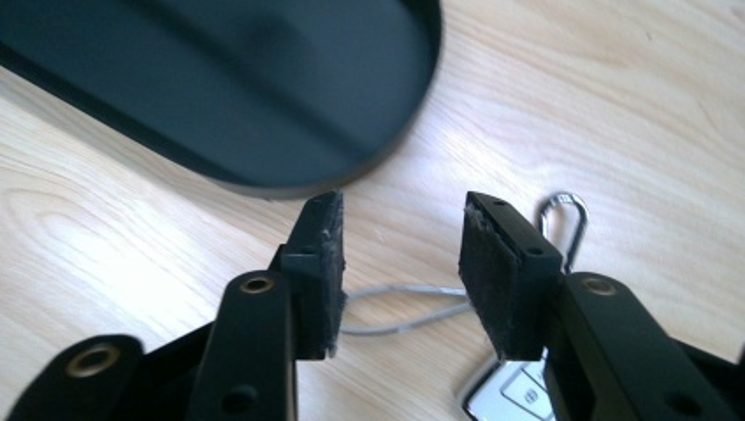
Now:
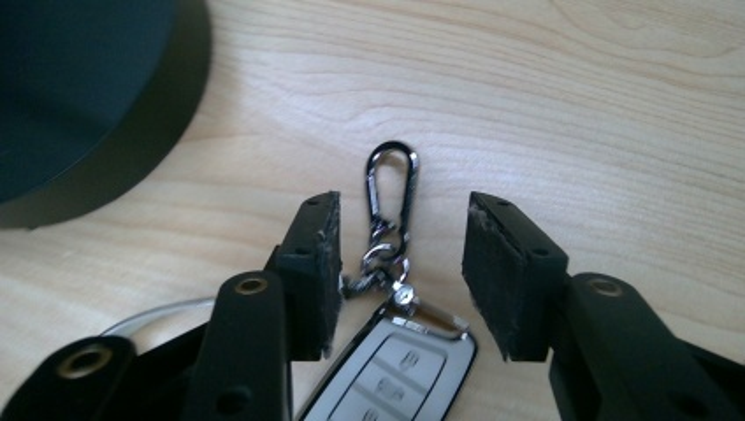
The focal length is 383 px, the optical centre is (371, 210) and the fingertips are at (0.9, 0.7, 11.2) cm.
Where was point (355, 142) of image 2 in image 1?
[531, 186]
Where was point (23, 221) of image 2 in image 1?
[265, 194]
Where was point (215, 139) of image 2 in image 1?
[423, 158]
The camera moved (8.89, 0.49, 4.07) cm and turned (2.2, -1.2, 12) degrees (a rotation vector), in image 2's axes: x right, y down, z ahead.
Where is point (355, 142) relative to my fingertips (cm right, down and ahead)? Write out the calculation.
In image 1: (531, 186)
Lens distortion: small
With the camera's turn undone = (531, 186) rotated by (-2.2, 1.2, -12) degrees = (533, 167)
Parallax in x = 533 - 355 = 178 px
Pixels from centre = 533 - 371 = 162 px
Depth = (focal length * move right - pixels from centre * move ahead) / parallax = (383 * 8.89 - 162 * 4.07) / 178 = (3404.87 - 659.34) / 178 = 2745.53 / 178 = 15.4 cm
Right of the camera = (x - centre x) * depth / focal length = (355 - 371) * 15.4 / 383 = -0.6 cm
Down from the camera = (y - centre y) * depth / focal length = (142 - 210) * 15.4 / 383 = -2.7 cm
Offset = (right, down, depth) - fingertips = (-0.6, -2.7, 15.4) - (0.9, 0.7, 11.2) = (-1.5, -3.4, 4.2) cm
If I closed now, would that point be between the fingertips? no
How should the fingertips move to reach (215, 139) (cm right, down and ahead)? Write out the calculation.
In image 1: (423, 158)
Lens distortion: small
With the camera's turn undone = (423, 158) rotated by (-2.2, 1.2, -12) degrees = (420, 162)
Parallax in x = 420 - 215 = 205 px
Pixels from centre = 420 - 371 = 49 px
Depth = (focal length * move right - pixels from centre * move ahead) / parallax = (383 * 8.89 - 49 * 4.07) / 205 = (3404.87 - 199.43) / 205 = 3205.44 / 205 = 15.6 cm
Right of the camera = (x - centre x) * depth / focal length = (215 - 371) * 15.6 / 383 = -6.4 cm
Down from the camera = (y - centre y) * depth / focal length = (139 - 210) * 15.6 / 383 = -2.9 cm
Offset = (right, down, depth) - fingertips = (-6.4, -2.9, 15.6) - (0.9, 0.7, 11.2) = (-7.3, -3.6, 4.4) cm
If I closed now, would that point be between the fingertips? no
